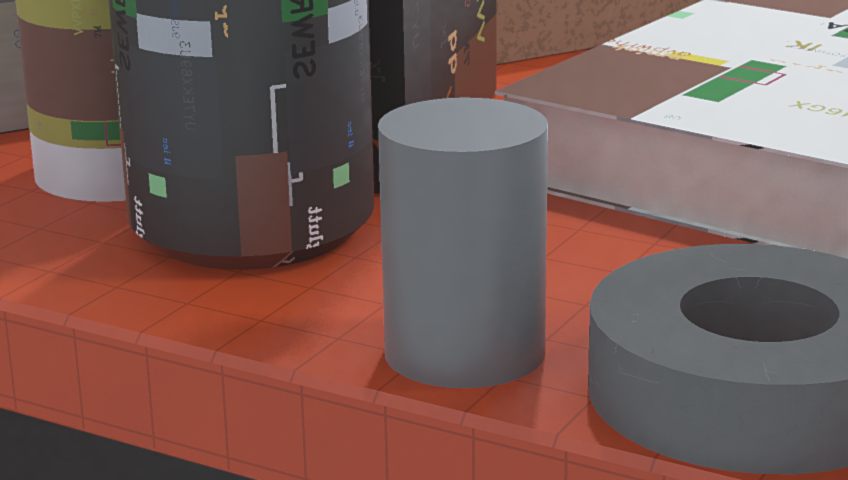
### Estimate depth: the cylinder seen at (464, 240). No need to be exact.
0.36 meters

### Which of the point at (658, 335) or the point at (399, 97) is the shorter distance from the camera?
The point at (658, 335)

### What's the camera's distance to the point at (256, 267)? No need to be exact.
0.43 meters

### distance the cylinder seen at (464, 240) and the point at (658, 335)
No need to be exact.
0.04 meters

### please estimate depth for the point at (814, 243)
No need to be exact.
0.43 meters

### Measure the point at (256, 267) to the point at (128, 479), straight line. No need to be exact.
0.89 meters

